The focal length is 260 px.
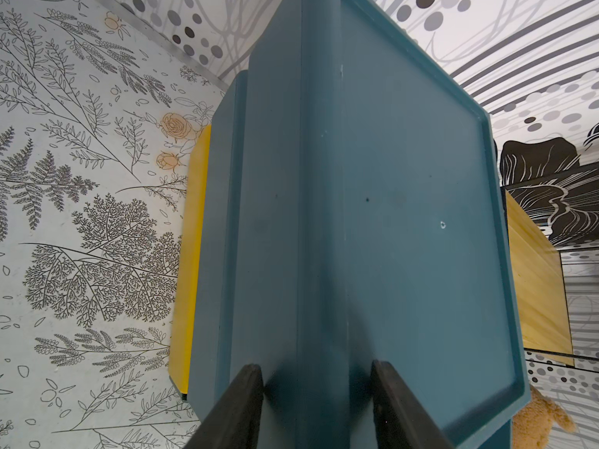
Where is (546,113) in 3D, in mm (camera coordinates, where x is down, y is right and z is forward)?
(-125, 297, 298)

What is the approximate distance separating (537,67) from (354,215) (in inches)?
12.10

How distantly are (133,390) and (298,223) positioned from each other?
0.241 metres

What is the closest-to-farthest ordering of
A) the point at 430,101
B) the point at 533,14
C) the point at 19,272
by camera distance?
the point at 430,101 → the point at 19,272 → the point at 533,14

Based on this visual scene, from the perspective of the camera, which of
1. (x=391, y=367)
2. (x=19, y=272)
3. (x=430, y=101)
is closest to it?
(x=391, y=367)

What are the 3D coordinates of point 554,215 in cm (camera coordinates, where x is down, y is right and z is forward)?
(-1.4, 46.4, 45.0)

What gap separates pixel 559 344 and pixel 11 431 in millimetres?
681

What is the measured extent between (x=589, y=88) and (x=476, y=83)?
4.38 inches

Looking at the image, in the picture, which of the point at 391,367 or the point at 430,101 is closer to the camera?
the point at 391,367

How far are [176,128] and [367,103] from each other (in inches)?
9.00

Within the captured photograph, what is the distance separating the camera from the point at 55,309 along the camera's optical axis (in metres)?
0.212

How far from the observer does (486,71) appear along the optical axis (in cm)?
27.7

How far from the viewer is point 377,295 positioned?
11.2cm

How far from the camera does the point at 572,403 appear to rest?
0.558 metres

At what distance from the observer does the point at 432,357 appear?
0.125 m

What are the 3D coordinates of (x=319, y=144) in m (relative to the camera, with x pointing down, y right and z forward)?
(-0.027, 0.008, 0.095)

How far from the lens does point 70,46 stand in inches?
9.58

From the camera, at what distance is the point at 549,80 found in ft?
0.876

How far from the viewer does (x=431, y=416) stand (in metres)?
0.117

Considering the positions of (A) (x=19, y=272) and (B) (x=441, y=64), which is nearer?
(A) (x=19, y=272)

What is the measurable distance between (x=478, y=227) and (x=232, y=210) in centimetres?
16.6

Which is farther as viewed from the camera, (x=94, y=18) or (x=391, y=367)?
(x=94, y=18)

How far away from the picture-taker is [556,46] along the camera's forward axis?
0.791ft
